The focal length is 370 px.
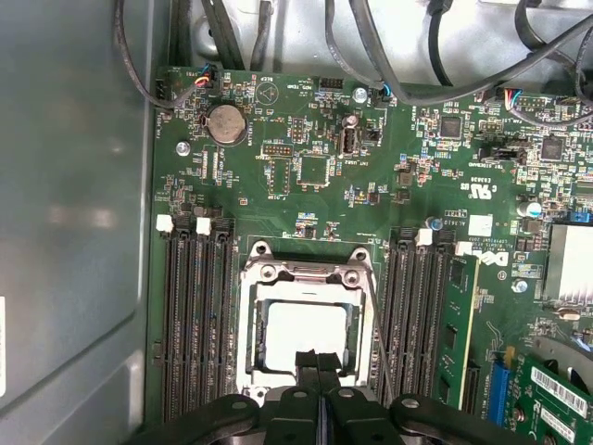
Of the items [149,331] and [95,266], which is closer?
[95,266]

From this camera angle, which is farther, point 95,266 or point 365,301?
point 365,301

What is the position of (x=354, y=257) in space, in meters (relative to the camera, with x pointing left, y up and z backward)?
(-0.033, -0.017, -0.210)

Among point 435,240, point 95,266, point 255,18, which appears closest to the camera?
point 95,266

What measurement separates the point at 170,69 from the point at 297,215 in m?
0.107

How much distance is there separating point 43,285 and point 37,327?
0.014m

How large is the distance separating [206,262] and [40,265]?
9.3 cm

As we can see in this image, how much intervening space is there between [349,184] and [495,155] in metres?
0.081

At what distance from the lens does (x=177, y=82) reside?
20.2 centimetres

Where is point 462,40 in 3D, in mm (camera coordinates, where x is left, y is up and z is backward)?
(-98, 110, -214)

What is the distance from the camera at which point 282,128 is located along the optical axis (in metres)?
0.205

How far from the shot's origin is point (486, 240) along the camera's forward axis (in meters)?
0.211

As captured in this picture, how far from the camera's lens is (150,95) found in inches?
6.98

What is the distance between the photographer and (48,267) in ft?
0.415

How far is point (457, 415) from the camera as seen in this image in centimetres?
10.3

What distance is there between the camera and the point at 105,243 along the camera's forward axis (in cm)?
16.5

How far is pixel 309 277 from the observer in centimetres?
20.6

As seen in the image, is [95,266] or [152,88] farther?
[152,88]

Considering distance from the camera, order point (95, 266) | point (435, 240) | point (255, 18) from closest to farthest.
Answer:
point (95, 266)
point (435, 240)
point (255, 18)

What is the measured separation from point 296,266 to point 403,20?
155mm

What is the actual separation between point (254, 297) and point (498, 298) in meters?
0.143

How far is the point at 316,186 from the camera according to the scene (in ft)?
0.682

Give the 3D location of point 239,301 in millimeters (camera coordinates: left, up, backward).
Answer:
(33, -43, -212)
